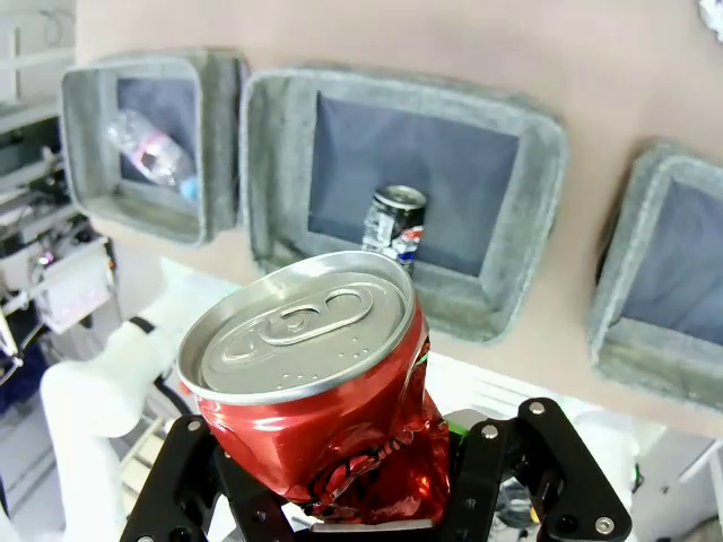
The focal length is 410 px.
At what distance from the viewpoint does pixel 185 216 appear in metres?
0.52

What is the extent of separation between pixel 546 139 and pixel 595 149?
0.07 m

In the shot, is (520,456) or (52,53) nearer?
(520,456)

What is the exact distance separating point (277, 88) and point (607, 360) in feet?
1.45

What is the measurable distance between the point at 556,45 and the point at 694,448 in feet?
5.42

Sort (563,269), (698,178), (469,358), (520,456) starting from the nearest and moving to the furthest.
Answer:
(520,456) → (698,178) → (563,269) → (469,358)

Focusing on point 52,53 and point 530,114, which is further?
point 52,53

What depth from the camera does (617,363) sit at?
37.4 cm

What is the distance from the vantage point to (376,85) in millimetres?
329

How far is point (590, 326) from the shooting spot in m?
0.37

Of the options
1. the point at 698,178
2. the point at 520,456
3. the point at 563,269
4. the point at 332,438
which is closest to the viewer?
the point at 332,438

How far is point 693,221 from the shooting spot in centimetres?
29.0

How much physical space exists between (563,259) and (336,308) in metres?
0.33

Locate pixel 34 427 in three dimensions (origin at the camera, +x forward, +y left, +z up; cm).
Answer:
(255.4, 272.8, -122.3)

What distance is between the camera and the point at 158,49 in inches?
16.38

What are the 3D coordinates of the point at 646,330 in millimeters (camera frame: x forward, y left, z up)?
(356, -300, -50)

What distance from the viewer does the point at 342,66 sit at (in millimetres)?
362

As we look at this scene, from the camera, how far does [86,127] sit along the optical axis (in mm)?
502

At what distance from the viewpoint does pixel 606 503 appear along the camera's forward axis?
72 mm

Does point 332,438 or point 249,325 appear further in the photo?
point 249,325

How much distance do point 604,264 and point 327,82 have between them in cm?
31.2

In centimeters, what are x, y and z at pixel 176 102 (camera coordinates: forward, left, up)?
(44.3, 22.4, 22.2)

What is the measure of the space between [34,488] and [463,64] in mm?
3559
